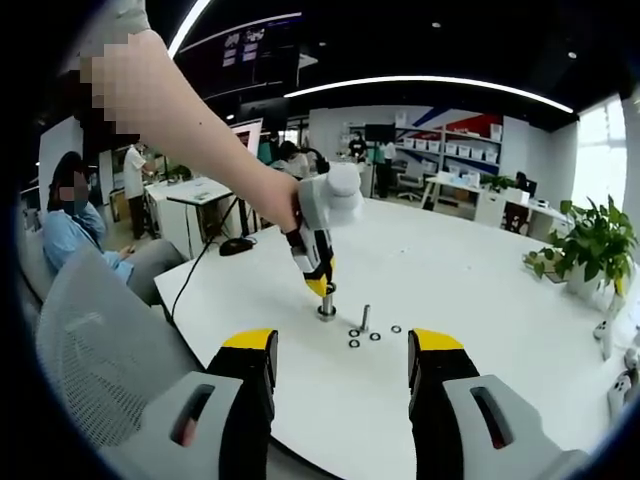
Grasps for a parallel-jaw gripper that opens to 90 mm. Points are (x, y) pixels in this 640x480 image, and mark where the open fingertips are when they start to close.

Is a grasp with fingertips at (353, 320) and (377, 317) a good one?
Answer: Yes

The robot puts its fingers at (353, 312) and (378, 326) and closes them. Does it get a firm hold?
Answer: Yes

